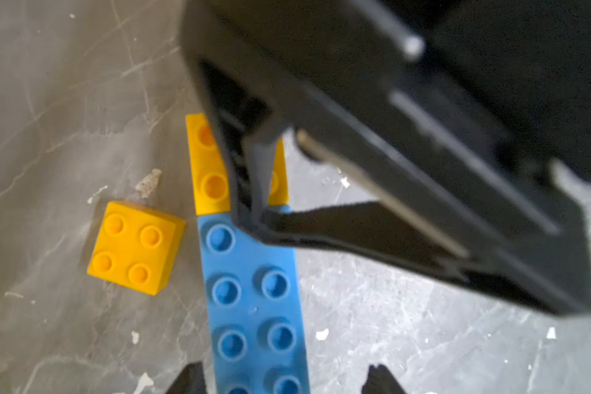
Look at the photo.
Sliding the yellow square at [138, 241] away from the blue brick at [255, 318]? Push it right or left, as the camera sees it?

left

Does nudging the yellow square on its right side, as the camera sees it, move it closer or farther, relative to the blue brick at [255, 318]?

farther

